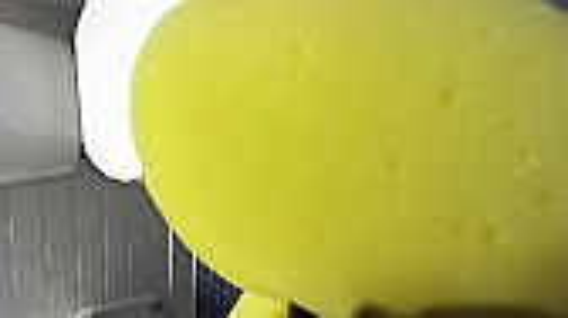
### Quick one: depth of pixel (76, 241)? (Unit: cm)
93.1 cm

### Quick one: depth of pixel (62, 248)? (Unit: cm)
90.6 cm

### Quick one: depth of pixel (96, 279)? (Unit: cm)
98.4 cm

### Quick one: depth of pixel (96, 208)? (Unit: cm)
96.7 cm

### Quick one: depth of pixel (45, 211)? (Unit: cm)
86.8 cm

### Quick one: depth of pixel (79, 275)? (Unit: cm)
94.7 cm

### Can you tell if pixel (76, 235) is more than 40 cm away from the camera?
yes

